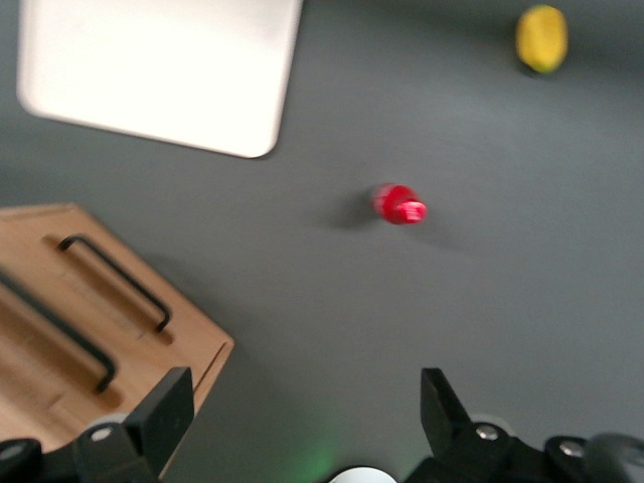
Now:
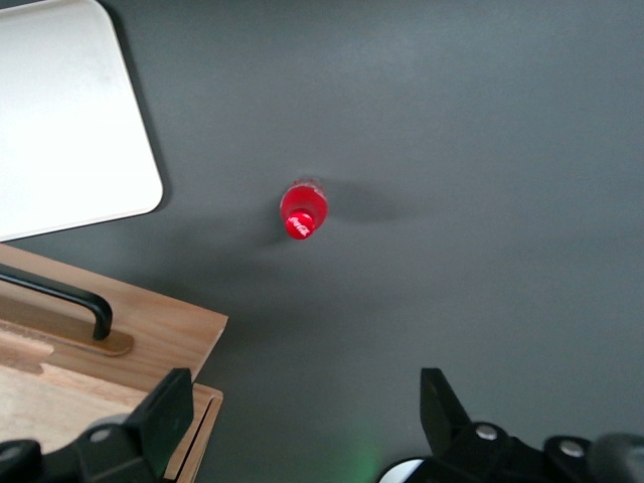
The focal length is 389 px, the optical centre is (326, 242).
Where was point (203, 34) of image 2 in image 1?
[364, 40]
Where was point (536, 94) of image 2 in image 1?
[589, 194]
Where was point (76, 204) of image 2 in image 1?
[191, 126]
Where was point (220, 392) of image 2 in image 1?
[232, 339]
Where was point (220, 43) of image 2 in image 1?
[374, 53]
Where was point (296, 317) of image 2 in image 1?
[329, 298]
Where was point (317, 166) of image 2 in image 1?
[404, 179]
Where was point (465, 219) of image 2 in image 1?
[499, 270]
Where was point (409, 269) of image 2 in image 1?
[439, 293]
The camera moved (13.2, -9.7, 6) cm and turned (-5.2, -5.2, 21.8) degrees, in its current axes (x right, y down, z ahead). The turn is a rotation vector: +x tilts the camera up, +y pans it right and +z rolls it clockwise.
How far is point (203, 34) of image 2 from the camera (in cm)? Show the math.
Match in image 1: (364, 40)
Lens distortion: small
Without the rotation = (364, 40) rotated by (5.2, 5.2, -21.8) degrees = (312, -14)
Disparity in x = 312 - 203 = 109 px
Pixels from centre = 312 - 326 = -14 px
Depth = (focal length * move right - pixels from centre * move ahead) / disparity = (389 * 13.2 - (-14) * 6) / 109 = (5134.8 - (-84)) / 109 = 5218.8 / 109 = 47.9 cm
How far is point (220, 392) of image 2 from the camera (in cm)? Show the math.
Match in image 1: (232, 339)
Lens distortion: small
Without the rotation = (232, 339) rotated by (5.2, 5.2, -21.8) degrees = (304, 322)
Disparity in x = 304 - 220 = 84 px
Pixels from centre = 304 - 326 = -22 px
Depth = (focal length * move right - pixels from centre * move ahead) / disparity = (389 * 13.2 - (-22) * 6) / 84 = (5134.8 - (-132)) / 84 = 5266.8 / 84 = 62.7 cm
